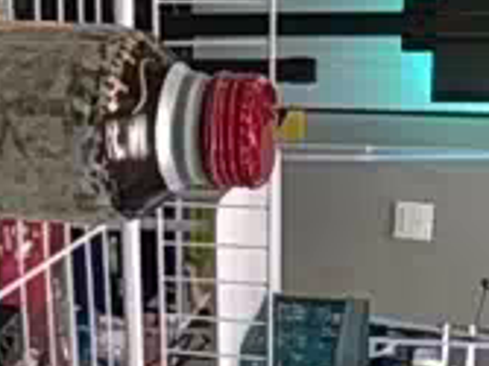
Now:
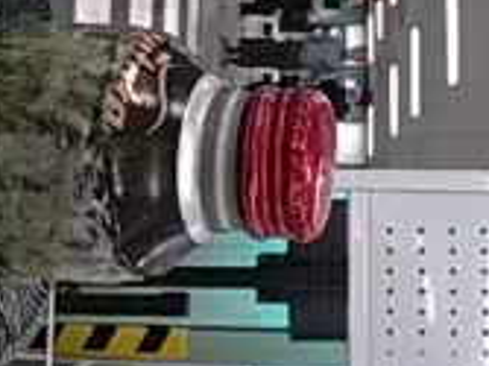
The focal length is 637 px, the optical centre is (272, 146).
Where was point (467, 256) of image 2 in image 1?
out of view
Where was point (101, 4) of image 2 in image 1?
out of view
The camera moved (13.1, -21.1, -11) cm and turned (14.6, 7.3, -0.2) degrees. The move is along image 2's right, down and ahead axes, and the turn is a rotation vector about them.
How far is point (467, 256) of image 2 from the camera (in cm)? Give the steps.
Match in image 1: out of view, so can't triangulate
Estimated depth ≈ 50.5 cm
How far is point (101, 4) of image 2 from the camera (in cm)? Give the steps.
Match in image 1: out of view, so can't triangulate
Estimated depth ≈ 365.8 cm
